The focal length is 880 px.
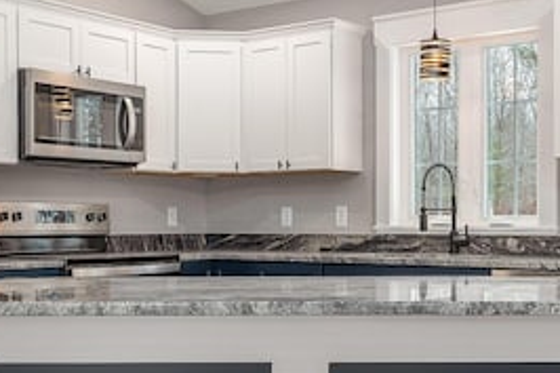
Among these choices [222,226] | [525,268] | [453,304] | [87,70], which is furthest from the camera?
[222,226]

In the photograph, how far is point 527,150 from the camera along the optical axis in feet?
15.7

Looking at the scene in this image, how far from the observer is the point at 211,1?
19.2 feet

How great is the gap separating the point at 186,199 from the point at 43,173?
1.11m

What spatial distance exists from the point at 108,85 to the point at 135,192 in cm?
87

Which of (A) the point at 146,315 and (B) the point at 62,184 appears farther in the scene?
(B) the point at 62,184

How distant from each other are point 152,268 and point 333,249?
113 cm

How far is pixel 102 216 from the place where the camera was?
16.8 feet

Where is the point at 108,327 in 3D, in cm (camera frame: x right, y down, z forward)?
(-43, 35, 220)

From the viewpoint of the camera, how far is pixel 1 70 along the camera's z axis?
4484 mm

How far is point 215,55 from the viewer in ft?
17.8

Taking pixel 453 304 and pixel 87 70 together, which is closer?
pixel 453 304

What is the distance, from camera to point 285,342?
218cm

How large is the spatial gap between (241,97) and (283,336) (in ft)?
11.1

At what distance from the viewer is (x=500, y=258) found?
14.5 ft

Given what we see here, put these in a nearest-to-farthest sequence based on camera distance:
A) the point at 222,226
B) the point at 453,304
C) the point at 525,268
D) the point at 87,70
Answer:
the point at 453,304 < the point at 525,268 < the point at 87,70 < the point at 222,226

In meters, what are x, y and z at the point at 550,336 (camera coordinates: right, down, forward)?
(0.66, 0.37, 2.12)

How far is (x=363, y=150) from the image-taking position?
17.5ft

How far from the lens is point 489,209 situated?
194 inches

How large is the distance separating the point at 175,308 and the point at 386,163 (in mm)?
3421

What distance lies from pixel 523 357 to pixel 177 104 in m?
3.59

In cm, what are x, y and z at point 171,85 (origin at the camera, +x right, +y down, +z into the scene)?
(-65, -60, 536)

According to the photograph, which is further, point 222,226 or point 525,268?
point 222,226
